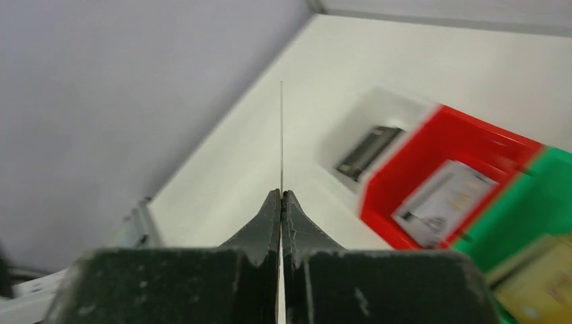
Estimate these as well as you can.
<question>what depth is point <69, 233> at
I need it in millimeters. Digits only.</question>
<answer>739</answer>
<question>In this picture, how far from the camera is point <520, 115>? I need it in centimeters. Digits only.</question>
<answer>38.3</answer>
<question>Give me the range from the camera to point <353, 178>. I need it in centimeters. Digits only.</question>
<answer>44.7</answer>
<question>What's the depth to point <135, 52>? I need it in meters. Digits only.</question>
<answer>0.640</answer>
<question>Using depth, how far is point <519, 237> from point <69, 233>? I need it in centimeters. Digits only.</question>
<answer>91.4</answer>
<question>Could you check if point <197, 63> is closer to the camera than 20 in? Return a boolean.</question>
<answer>false</answer>
